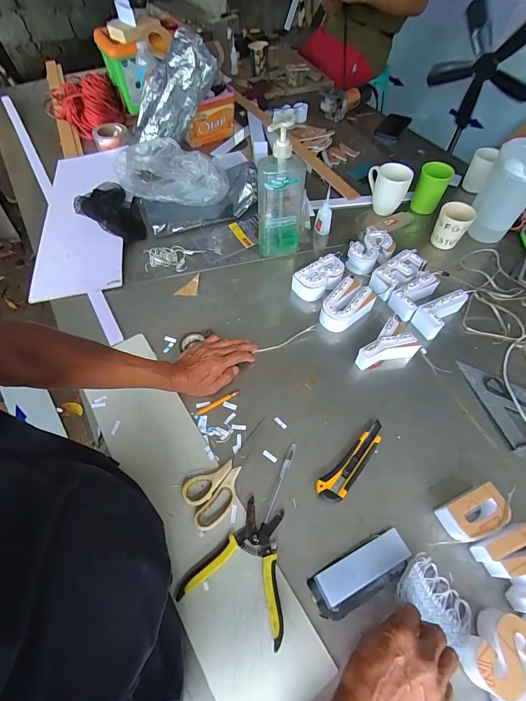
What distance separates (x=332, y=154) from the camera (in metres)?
1.02

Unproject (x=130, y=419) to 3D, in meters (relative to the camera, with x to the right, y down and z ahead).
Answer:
(-0.230, 0.120, 0.580)

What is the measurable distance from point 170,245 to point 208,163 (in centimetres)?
21.6

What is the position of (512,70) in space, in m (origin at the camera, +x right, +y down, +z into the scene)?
(1.021, -1.142, 1.363)

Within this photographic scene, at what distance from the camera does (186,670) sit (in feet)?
1.36

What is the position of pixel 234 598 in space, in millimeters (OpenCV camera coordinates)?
(-39, 333, 448)

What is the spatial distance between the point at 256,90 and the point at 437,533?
4.723ft

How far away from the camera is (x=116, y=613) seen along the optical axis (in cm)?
28.8

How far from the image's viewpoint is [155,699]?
0.34m

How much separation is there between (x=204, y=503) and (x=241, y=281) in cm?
45.9

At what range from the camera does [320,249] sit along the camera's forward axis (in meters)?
0.81

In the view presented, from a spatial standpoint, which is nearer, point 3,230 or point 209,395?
point 209,395

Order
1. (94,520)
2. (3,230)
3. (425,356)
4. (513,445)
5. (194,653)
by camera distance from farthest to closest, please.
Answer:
(3,230) → (425,356) → (513,445) → (194,653) → (94,520)

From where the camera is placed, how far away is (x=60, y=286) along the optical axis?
0.73 meters

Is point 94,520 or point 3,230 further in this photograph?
point 3,230

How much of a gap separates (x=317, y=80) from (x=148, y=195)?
91.5 cm

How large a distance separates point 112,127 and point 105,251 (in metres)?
0.51

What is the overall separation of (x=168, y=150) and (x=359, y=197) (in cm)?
51.7

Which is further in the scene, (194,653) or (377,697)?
(194,653)

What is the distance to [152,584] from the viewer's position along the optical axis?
0.33 metres

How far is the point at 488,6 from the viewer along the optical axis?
1.27 m

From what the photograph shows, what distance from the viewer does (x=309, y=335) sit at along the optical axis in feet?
2.25

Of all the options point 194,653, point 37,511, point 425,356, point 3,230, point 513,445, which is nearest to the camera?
point 37,511
